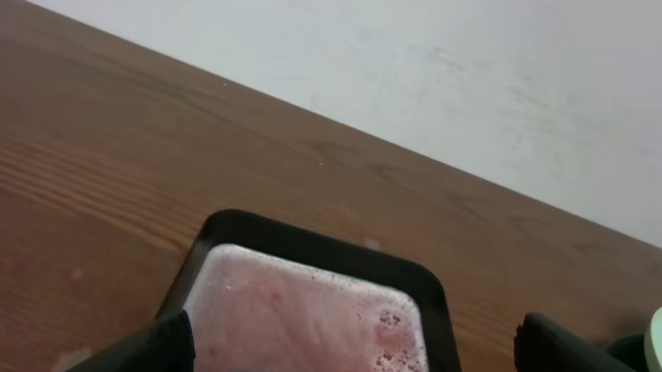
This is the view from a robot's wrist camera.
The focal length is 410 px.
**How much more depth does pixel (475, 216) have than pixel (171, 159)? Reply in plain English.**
Pixel (475, 216) is farther from the camera than pixel (171, 159) by 0.113 m.

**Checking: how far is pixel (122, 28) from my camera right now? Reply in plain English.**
From the lens, pixel (122, 28) is about 0.556 m away.

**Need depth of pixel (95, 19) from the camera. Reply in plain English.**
In camera coordinates, pixel (95, 19) has a depth of 0.555 m.

